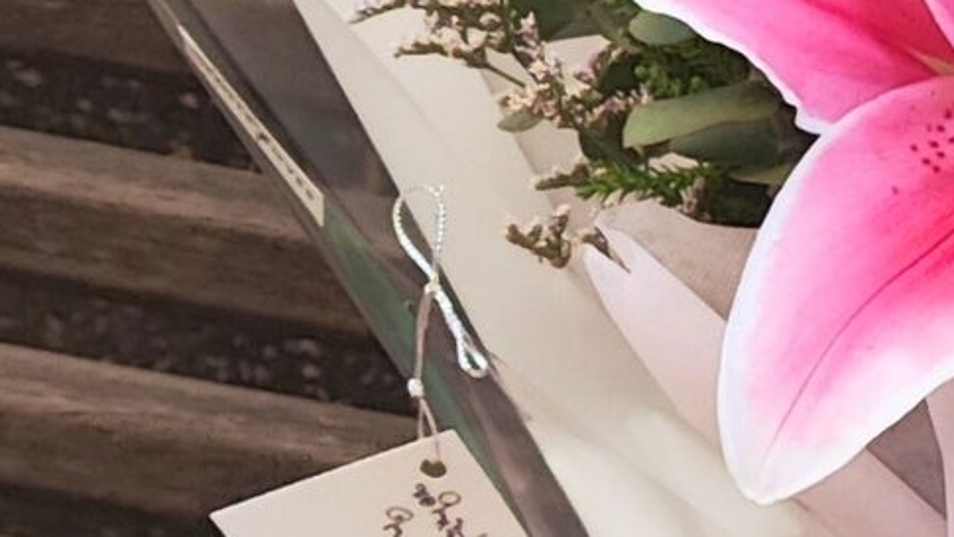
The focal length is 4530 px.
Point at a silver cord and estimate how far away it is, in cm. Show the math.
Pixel: (431, 307)
Opposite edges: (431, 189), (437, 467)
Size in pixels = √((437 − 431)² + (467 − 189)²) = 278 px
Real size ≈ 5.6 cm
Depth = focal length × real size ÷ size in pixels = 4530 × 5.6 ÷ 278 = 91.3 cm
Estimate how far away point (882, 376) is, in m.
0.781
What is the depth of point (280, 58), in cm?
92.3
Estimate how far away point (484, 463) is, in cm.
95.8
